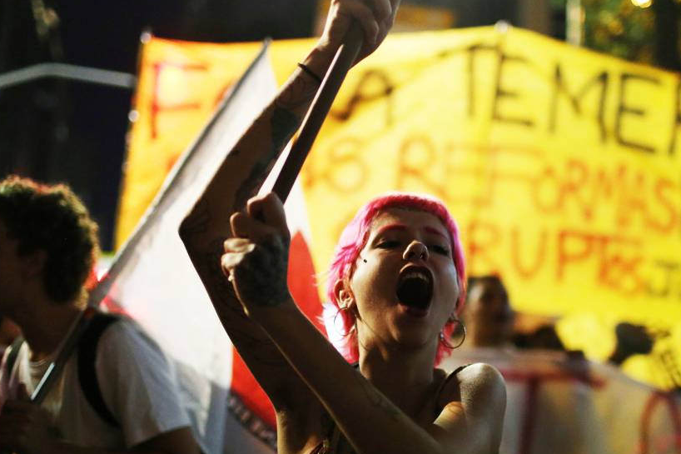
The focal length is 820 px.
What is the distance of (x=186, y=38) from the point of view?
1837 cm

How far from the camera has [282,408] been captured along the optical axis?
6.07ft

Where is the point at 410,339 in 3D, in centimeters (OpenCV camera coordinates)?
(16, 25, 183)

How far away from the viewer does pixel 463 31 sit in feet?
14.2

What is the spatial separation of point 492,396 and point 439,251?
15.1 inches

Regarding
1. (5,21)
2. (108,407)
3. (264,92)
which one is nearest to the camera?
(108,407)

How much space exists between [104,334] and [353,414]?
1.28 m

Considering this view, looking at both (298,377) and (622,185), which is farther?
(622,185)

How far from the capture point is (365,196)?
4013mm

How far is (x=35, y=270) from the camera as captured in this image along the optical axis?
9.27ft

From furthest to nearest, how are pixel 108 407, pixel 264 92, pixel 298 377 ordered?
pixel 264 92, pixel 108 407, pixel 298 377

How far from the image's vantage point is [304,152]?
1479mm

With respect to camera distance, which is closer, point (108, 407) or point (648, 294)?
point (108, 407)

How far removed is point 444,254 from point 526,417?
203 centimetres

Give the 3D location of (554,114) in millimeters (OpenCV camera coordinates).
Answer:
(1133, -596, 4305)

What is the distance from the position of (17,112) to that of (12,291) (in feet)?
36.2

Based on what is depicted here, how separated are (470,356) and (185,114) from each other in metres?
1.86

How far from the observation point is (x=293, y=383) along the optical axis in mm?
1838

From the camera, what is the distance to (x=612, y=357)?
6077 millimetres

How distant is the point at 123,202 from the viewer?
12.6 feet

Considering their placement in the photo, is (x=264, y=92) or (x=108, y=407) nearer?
(x=108, y=407)

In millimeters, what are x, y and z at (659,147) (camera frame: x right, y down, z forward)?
(1733, -434, 4396)

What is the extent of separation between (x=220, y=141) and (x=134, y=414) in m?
1.05
